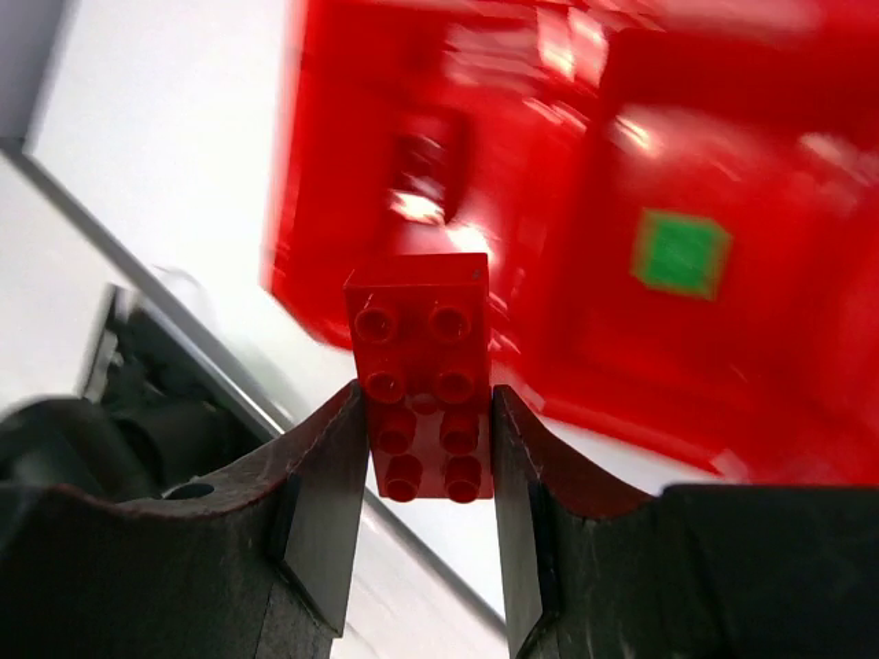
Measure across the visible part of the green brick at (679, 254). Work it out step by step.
Real size ≈ 3.6 cm
Edges: (673, 293), (687, 215)
Size in the image = sqrt((687 - 673)^2 + (293 - 215)^2) = 79 px
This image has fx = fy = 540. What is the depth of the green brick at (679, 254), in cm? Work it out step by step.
Distance = focal length * real size / size in the image = 540 * 3.6 / 79 = 24.6 cm
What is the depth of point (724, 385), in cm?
26.2
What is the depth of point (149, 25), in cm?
35.4
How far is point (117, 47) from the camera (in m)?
0.37
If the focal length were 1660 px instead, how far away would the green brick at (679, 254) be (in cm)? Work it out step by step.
Distance = focal length * real size / size in the image = 1660 * 3.6 / 79 = 75.6 cm
